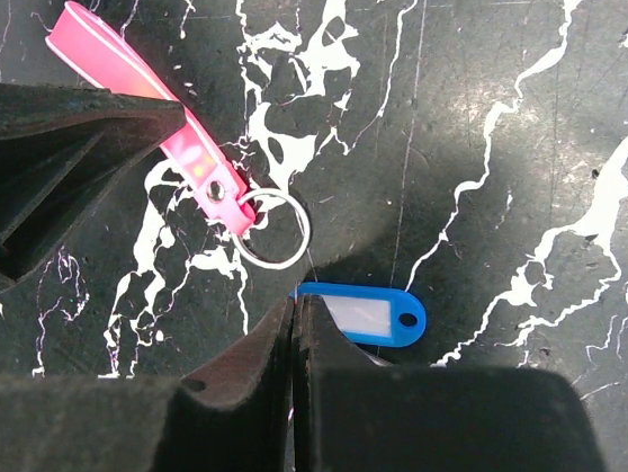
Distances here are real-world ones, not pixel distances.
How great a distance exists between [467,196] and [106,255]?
150 millimetres

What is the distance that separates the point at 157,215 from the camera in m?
0.18

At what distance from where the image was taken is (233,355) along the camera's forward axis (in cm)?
9.0

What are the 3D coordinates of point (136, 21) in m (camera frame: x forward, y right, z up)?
(0.171, -0.067, 0.081)

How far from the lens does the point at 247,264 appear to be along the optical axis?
168 mm

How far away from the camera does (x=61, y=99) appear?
0.12 meters

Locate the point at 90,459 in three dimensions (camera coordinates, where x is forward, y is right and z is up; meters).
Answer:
(0.030, -0.015, -0.015)

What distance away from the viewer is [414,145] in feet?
0.46

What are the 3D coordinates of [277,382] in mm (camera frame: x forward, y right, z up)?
(80, -7, -27)

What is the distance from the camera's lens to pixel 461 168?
137 millimetres

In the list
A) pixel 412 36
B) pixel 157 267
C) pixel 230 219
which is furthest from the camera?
pixel 157 267

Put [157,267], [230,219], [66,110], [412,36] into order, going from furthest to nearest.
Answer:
[157,267], [230,219], [412,36], [66,110]

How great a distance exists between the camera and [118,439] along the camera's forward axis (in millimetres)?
30

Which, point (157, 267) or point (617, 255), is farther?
point (157, 267)

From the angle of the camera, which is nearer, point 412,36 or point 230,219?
point 412,36

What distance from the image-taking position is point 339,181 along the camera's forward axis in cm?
15.1

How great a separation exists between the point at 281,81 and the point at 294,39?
0.01 m

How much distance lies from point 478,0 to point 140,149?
117 mm

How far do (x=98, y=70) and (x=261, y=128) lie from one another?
64mm

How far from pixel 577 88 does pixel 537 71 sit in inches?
0.47

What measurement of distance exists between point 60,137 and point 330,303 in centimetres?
9.6

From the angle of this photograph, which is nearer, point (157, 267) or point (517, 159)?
point (517, 159)

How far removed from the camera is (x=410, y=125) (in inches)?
5.55
